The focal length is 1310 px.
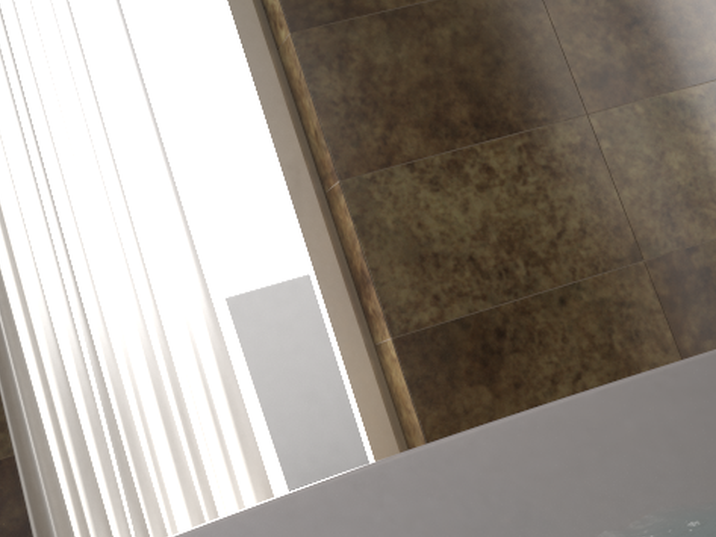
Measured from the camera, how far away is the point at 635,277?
3.07 meters

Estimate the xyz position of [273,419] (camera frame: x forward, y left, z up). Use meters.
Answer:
(5.41, 0.35, -0.60)

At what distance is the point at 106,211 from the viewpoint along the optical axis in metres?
2.70

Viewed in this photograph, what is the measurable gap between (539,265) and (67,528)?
1174 millimetres

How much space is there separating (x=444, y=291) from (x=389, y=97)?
449 millimetres

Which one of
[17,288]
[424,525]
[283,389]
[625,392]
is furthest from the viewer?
[283,389]

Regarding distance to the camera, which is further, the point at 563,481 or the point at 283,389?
the point at 283,389

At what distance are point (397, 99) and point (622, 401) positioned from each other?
5.23 ft

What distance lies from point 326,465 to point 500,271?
8.58ft

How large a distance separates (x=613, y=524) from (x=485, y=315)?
1.56 m

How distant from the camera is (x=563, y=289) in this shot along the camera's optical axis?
9.89 feet

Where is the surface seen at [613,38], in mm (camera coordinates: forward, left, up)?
(3171, -613, 555)

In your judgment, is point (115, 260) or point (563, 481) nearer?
point (563, 481)

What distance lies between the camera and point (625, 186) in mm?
3108

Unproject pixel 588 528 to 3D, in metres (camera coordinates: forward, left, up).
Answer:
(1.39, -0.23, -0.25)

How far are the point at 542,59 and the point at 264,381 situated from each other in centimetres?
263

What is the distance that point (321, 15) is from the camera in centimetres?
296

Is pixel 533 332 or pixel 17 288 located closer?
pixel 17 288

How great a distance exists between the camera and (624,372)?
9.91 feet

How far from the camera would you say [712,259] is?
3137mm

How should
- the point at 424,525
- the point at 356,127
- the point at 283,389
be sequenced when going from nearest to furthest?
the point at 424,525 → the point at 356,127 → the point at 283,389

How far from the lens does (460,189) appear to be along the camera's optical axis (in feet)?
9.80

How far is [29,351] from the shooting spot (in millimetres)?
2615
